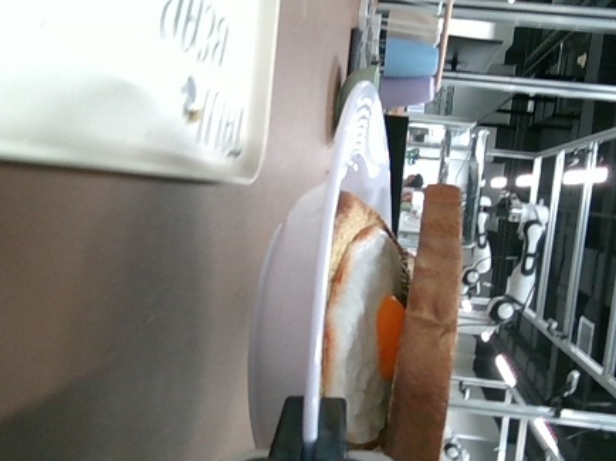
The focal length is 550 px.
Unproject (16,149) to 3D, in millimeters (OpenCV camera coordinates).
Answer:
(-73, -20, 143)

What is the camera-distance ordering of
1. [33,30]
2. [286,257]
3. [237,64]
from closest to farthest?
[33,30] → [286,257] → [237,64]

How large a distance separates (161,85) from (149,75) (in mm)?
11

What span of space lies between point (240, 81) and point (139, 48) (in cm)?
12.8

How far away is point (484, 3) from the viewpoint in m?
1.23

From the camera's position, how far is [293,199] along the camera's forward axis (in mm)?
555

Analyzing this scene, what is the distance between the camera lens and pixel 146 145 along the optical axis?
21.9 centimetres

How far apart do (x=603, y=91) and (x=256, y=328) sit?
6.395ft

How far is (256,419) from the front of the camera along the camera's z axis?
6.89 inches

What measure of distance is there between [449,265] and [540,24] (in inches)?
48.08

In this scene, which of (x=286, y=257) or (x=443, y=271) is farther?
(x=443, y=271)

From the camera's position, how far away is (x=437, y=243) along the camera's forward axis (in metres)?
0.22

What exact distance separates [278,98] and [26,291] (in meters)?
0.33

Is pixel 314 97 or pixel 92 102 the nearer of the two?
pixel 92 102

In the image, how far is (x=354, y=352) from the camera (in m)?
0.19

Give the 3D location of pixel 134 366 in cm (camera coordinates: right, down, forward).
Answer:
(-7.2, 5.7, 23.3)

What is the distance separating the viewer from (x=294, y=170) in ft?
1.81

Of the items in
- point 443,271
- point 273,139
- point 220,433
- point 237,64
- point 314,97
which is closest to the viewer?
point 443,271

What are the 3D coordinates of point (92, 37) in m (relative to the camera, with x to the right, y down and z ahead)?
(-0.066, -0.060, 0.176)

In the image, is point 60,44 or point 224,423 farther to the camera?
point 224,423

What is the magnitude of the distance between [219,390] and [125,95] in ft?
0.73

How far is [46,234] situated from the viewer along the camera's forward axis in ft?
0.55

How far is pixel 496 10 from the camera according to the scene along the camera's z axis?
122.8 centimetres
